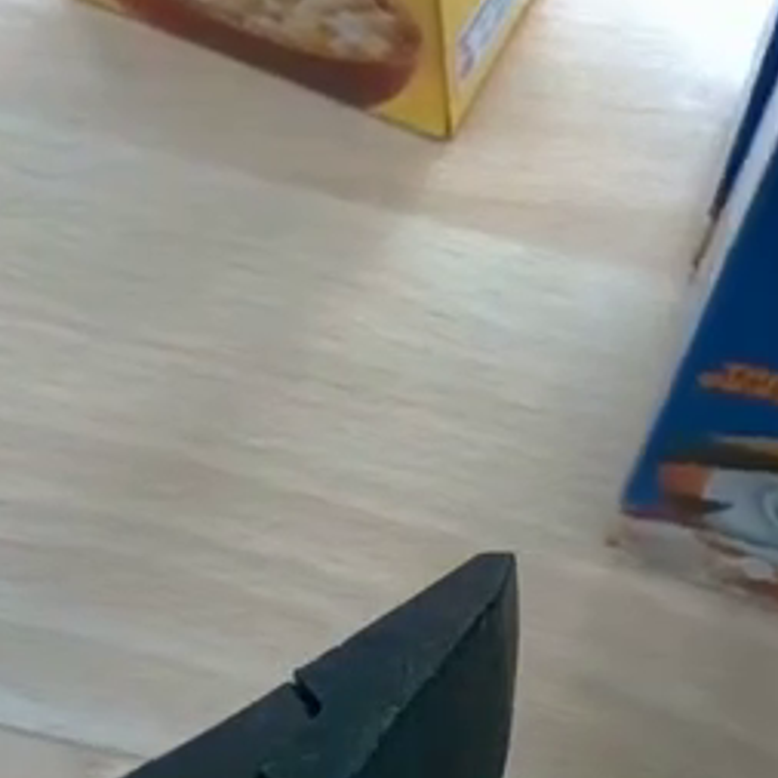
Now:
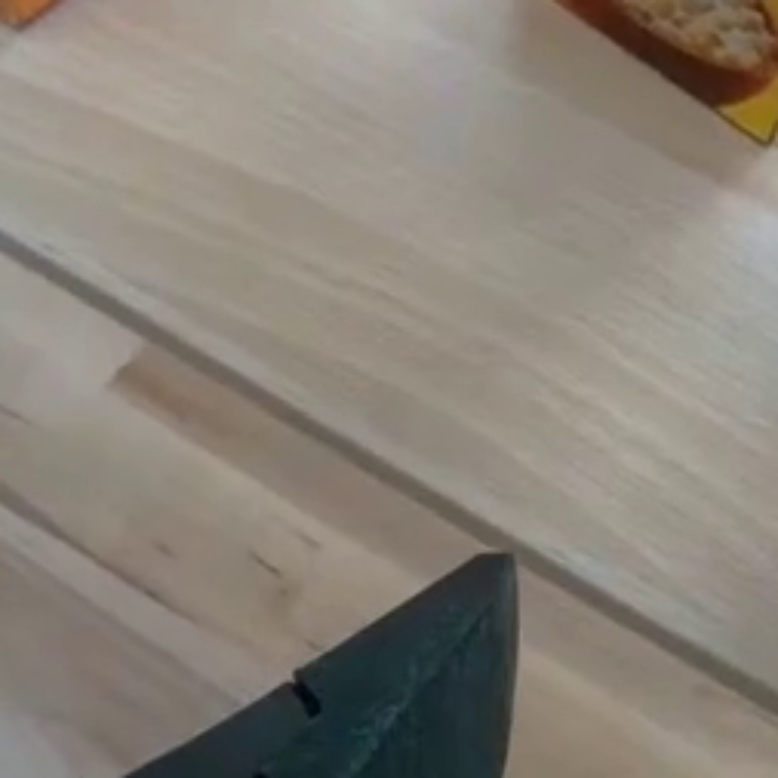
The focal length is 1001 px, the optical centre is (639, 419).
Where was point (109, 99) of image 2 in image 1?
out of view
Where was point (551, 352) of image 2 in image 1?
[215, 502]
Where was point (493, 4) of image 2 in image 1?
[42, 43]
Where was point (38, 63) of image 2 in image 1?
out of view
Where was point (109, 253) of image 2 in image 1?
out of view
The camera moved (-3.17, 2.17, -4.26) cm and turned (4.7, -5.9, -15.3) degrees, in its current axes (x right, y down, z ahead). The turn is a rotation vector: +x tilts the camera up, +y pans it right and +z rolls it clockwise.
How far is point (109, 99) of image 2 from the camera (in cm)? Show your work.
Same point in image 1: out of view, so can't triangulate
Depth by eye ≈ 19.6 cm
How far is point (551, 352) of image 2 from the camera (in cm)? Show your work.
Same point in image 1: (215, 502)
Lens distortion: small
Without the rotation = (215, 502) rotated by (-4.7, 5.9, 15.3) degrees = (312, 481)
Shift in x = 312 - 551 = -239 px
Pixels from centre = 312 - 639 = -327 px
Depth = (focal length * move right - pixels from centre * move ahead) / shift = (1001 * (-3.17) - (-327) * (-4.26)) / (-239) = (-3173.17 - 1393.02) / (-239) = -4566.19 / (-239) = 19.1 cm
